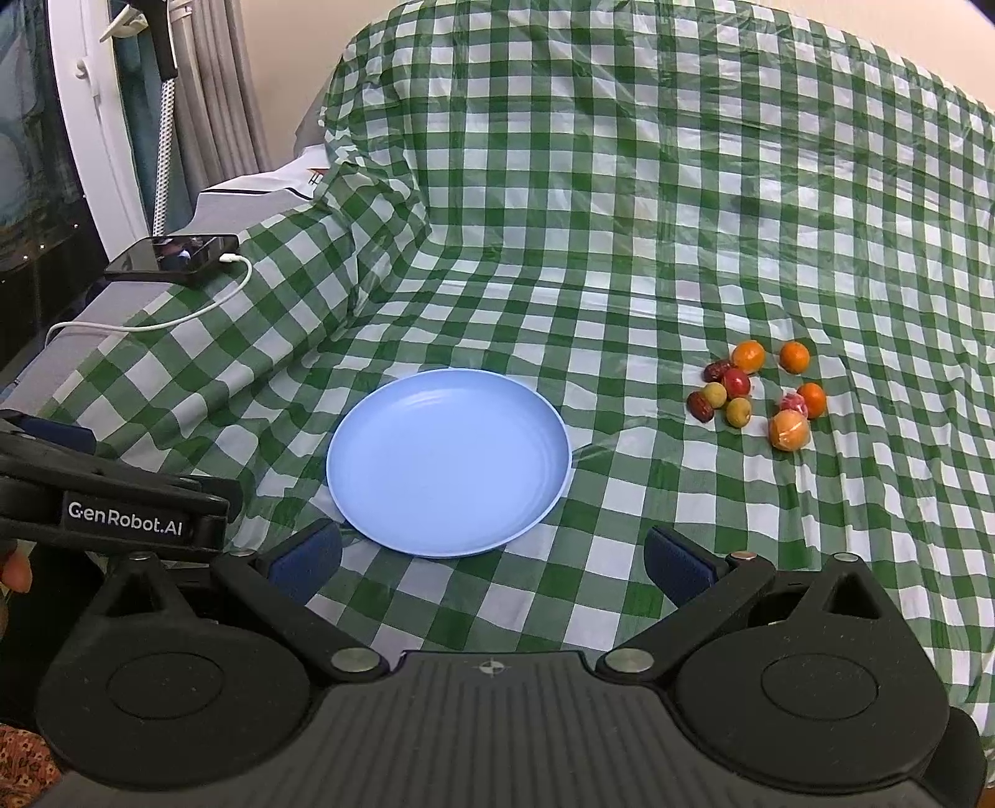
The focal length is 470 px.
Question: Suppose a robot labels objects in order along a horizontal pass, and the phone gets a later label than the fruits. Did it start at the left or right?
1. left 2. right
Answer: 2

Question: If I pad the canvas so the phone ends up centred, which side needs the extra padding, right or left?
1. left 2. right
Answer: 1

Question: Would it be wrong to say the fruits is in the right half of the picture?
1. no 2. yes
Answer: 1

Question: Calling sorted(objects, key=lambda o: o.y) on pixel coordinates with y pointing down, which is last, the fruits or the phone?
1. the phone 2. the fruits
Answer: 2

